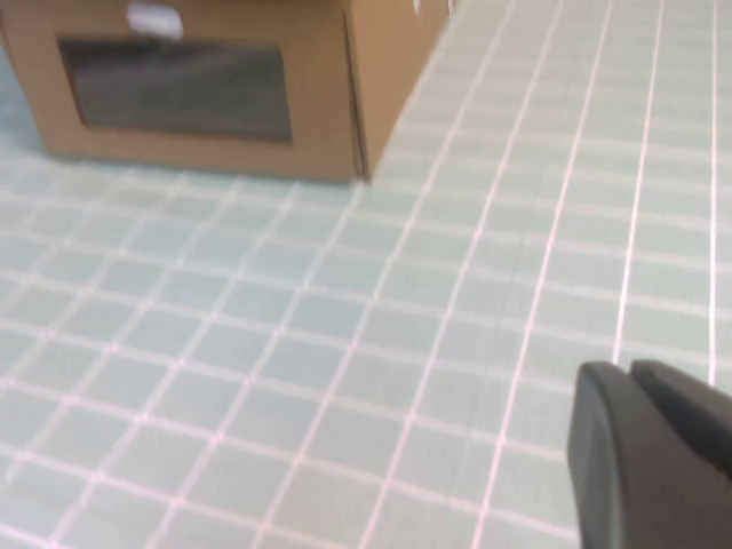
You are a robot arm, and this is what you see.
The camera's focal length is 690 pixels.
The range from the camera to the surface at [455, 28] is 71 cm.
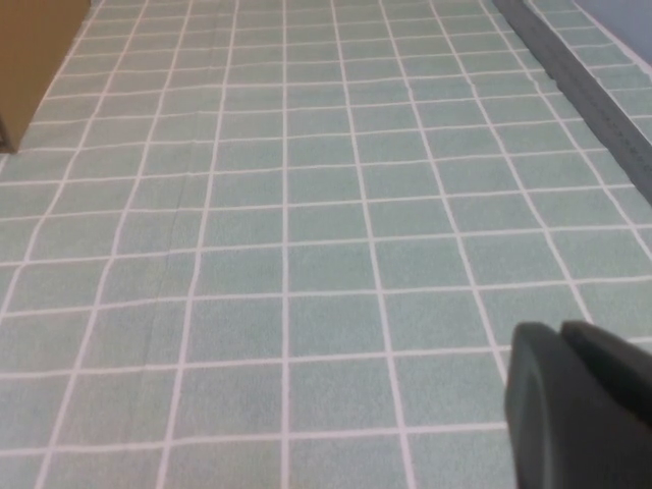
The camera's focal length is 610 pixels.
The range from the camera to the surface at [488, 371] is 27 cm.
